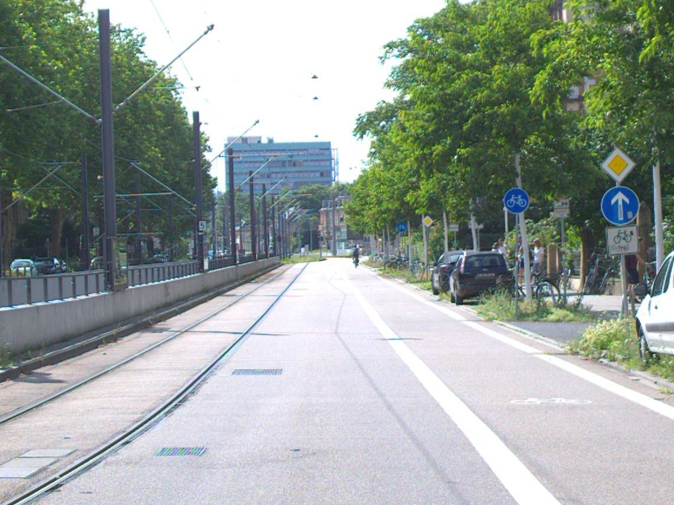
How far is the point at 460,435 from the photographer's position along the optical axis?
16.9 meters

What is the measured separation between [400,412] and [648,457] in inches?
184

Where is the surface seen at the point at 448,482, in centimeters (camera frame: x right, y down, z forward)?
(74, 152, 1354)

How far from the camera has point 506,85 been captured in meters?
48.0

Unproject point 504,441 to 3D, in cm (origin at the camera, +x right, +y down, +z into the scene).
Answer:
(133, 150, 1624)

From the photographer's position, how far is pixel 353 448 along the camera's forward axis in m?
15.7

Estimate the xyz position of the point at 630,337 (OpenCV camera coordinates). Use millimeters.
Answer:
(4286, 1243, 29739)

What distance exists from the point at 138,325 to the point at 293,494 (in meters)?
28.4

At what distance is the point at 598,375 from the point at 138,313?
22003 millimetres

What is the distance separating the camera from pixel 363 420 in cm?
1840

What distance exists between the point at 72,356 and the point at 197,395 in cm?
864

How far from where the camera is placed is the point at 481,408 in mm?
19908

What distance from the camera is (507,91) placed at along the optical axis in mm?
47043

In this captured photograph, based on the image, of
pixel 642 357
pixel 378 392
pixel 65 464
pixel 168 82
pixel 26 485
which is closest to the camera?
pixel 26 485

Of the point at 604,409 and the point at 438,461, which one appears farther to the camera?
the point at 604,409

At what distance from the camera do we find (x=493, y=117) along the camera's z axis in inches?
1871

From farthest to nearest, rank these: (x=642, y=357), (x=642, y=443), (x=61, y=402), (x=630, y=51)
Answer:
1. (x=630, y=51)
2. (x=642, y=357)
3. (x=61, y=402)
4. (x=642, y=443)

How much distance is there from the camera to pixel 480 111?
48263mm

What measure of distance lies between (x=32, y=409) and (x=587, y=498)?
9.14 meters

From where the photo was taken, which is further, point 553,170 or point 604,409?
point 553,170

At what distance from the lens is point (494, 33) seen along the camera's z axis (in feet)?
160

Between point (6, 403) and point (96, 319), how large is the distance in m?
17.0

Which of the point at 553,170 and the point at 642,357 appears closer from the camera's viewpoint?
the point at 642,357
